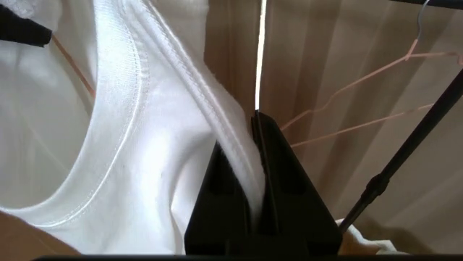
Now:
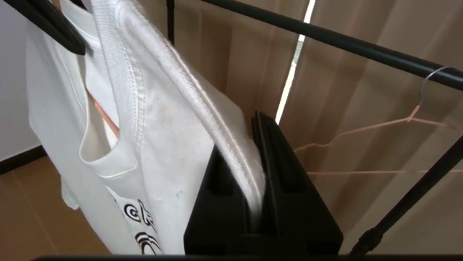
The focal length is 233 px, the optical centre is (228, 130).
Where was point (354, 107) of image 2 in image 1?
[335, 52]
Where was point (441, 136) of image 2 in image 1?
[430, 63]
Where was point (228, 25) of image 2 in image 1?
out of view
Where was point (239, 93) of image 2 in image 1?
[210, 64]
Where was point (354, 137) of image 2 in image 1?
[339, 83]
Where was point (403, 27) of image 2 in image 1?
out of view
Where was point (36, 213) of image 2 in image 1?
[36, 237]
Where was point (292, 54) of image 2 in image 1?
[257, 7]
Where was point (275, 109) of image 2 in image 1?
[252, 72]
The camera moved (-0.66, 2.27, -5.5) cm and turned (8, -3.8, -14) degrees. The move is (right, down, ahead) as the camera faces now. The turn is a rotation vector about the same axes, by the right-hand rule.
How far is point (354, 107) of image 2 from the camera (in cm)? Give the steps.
Match in image 1: (335, 52)
Lens distortion: small
Without the rotation = (335, 52) rotated by (-8, 3.8, 14) degrees = (363, 114)
Parallax in x = 363 - 354 = 9 px, too small to triangulate
Depth: about 67.3 cm
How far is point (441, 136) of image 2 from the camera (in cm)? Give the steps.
Match in image 1: (430, 63)
Lens distortion: too large to triangulate
Depth: about 54.8 cm
